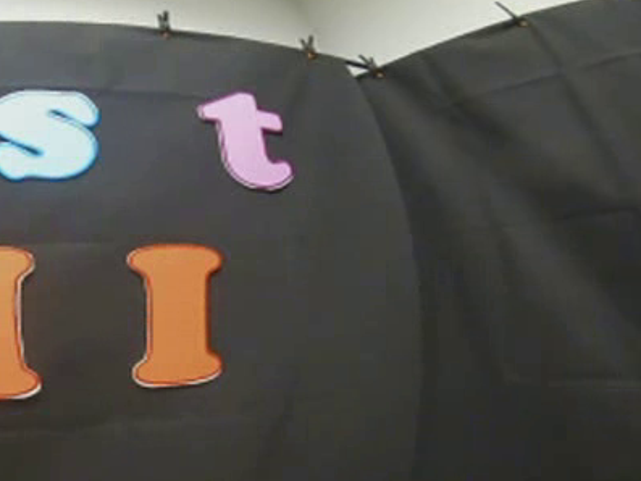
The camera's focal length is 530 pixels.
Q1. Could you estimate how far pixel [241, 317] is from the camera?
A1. 102.8 cm.

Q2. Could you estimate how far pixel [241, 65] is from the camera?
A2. 122.7 cm.

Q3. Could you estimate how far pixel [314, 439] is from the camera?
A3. 107.0 cm.

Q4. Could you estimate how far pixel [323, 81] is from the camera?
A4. 137.3 cm.

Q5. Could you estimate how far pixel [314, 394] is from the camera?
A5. 109.2 cm.

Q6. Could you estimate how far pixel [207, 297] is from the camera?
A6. 99.2 cm.

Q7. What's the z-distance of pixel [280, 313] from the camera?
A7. 108.5 cm.

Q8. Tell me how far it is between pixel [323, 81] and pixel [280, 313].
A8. 72.2 cm.

